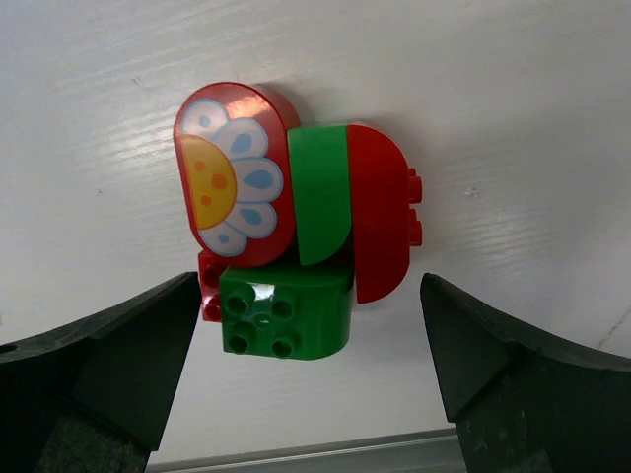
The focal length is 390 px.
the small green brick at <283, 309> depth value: 13.5 cm.
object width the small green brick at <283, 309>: 4.6 cm.
